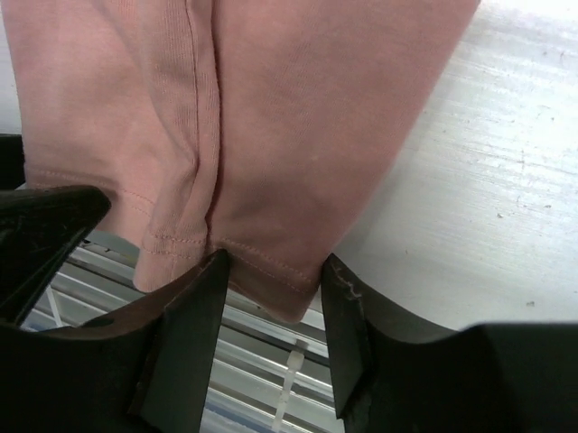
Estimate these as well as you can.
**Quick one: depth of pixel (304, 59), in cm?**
approx. 10.6cm

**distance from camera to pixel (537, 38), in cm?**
approx. 9.5cm

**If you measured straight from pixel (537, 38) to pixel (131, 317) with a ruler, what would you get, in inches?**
approx. 5.0in

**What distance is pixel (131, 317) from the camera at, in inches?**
approx. 3.1in

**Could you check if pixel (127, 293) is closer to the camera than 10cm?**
no

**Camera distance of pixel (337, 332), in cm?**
approx. 10.6cm

